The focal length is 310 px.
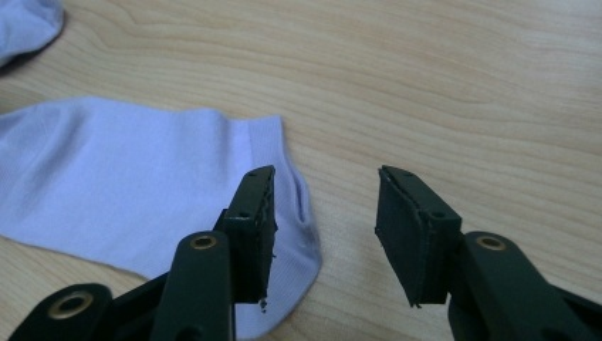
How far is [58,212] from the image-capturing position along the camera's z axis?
0.14 meters

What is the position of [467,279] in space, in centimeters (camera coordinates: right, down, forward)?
(3.4, 2.2, 6.3)

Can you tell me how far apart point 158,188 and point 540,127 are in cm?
18.4

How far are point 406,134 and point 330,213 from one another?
55 millimetres

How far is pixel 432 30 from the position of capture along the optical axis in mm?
180

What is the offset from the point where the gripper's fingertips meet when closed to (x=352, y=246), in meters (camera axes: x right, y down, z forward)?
(0.013, 0.025, 0.016)

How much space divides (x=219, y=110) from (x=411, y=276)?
0.421 feet

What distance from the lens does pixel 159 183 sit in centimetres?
14.5

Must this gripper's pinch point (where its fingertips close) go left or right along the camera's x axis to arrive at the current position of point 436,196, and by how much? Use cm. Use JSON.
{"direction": "right", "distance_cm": 2.6}

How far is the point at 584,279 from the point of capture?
116 millimetres

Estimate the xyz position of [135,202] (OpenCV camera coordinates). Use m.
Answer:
(-0.076, 0.015, 0.142)

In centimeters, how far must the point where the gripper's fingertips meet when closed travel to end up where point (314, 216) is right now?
2.7

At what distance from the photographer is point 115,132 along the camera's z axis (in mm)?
162

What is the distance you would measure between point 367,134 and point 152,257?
0.11 metres

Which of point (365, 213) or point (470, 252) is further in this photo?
point (365, 213)

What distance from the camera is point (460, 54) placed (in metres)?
0.17

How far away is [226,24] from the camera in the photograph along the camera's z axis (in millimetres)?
198

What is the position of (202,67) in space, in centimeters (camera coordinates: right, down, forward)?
(-5.8, -6.1, 18.2)

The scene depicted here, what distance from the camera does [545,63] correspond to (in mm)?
163

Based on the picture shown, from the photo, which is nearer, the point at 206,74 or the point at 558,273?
the point at 558,273

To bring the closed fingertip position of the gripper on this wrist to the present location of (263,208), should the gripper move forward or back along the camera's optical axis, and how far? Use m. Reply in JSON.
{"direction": "back", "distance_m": 0.032}

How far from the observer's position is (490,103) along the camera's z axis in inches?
6.08

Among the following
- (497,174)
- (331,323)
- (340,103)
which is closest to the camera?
(331,323)

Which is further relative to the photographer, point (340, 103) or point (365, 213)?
point (340, 103)

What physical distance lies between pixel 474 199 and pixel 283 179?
8.4 centimetres

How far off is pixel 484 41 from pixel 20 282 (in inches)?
10.20

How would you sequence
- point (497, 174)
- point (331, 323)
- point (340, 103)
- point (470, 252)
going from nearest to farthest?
point (470, 252)
point (331, 323)
point (497, 174)
point (340, 103)
